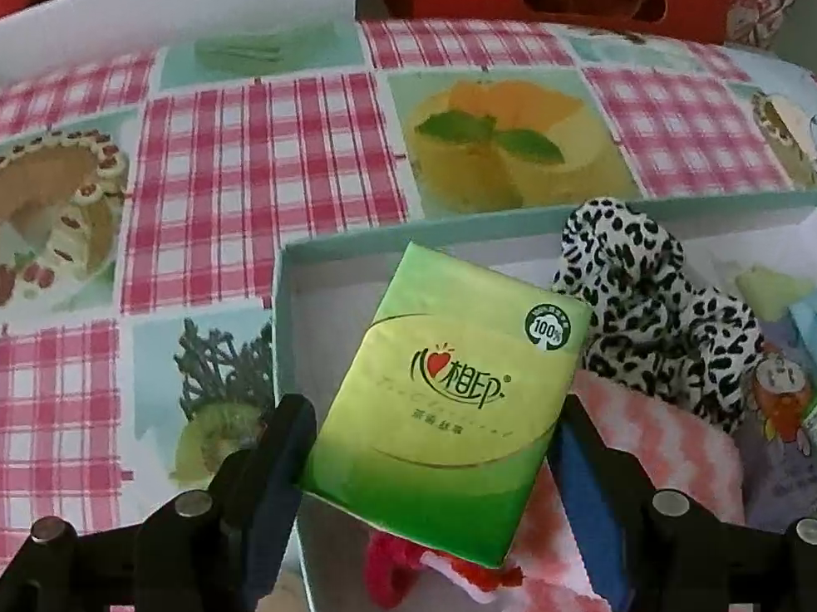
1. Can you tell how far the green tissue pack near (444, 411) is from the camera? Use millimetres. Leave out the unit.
102
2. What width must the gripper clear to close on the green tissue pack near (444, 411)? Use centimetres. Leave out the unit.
4.5
